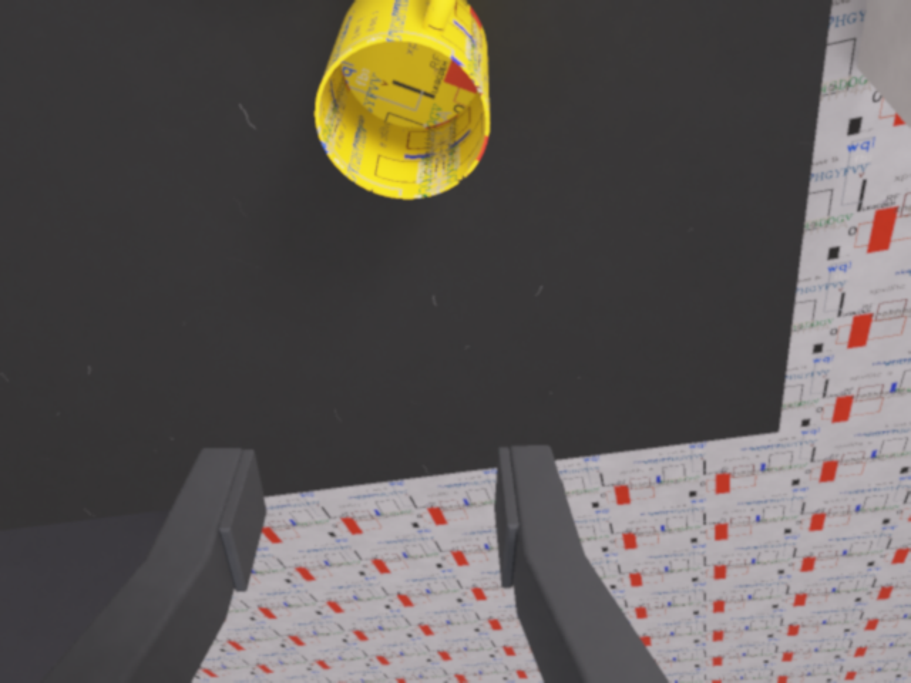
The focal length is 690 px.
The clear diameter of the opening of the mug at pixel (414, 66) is 77 millimetres.
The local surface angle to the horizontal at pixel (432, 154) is 90 degrees.
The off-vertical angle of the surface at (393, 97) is 90 degrees.
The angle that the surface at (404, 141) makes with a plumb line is 0 degrees.
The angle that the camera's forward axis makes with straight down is 46 degrees.
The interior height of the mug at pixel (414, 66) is 69 millimetres.
